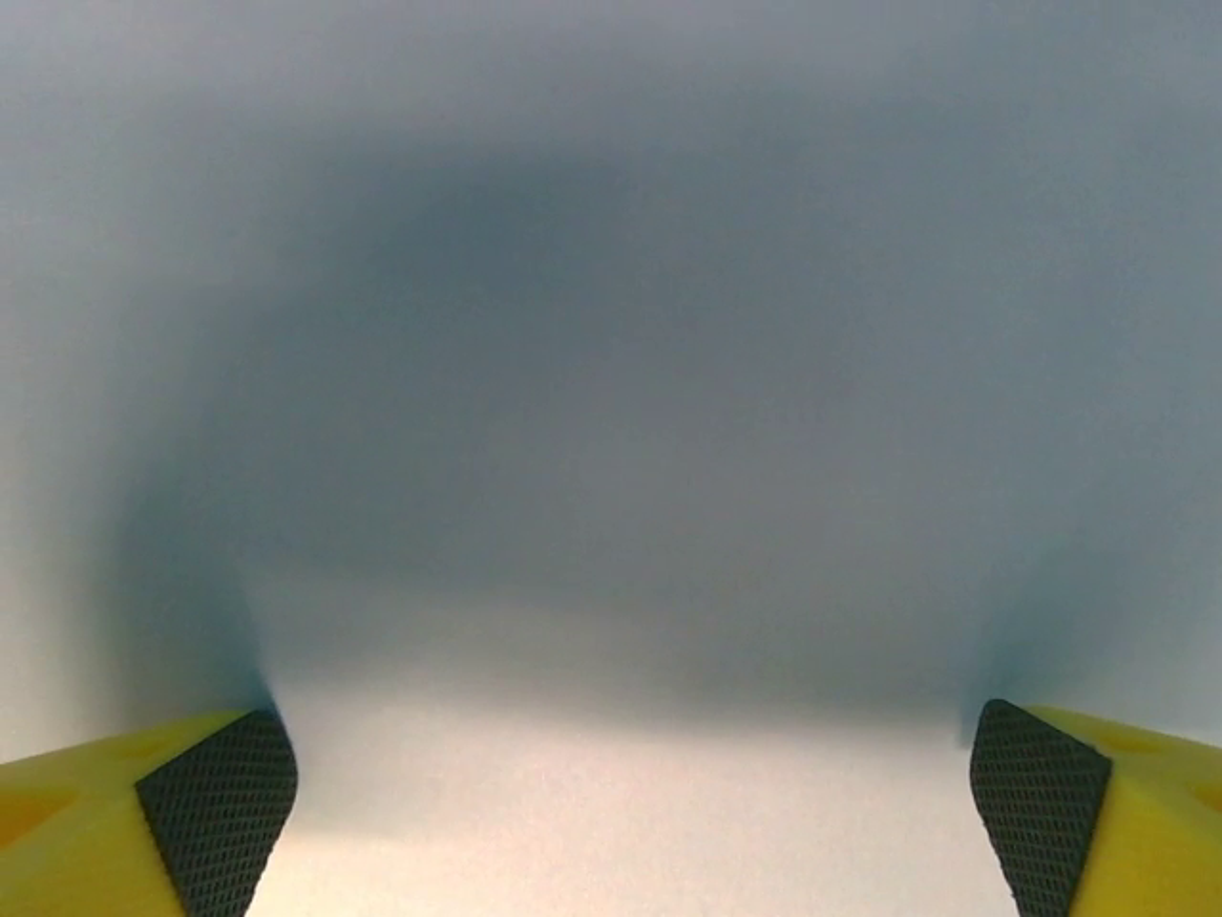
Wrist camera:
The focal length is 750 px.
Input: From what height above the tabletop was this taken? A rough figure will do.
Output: The lens's height over the tabletop is 8 centimeters.
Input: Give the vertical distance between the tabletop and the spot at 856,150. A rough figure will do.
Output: Relative to the tabletop, the height of the spot at 856,150 is 0 centimeters.
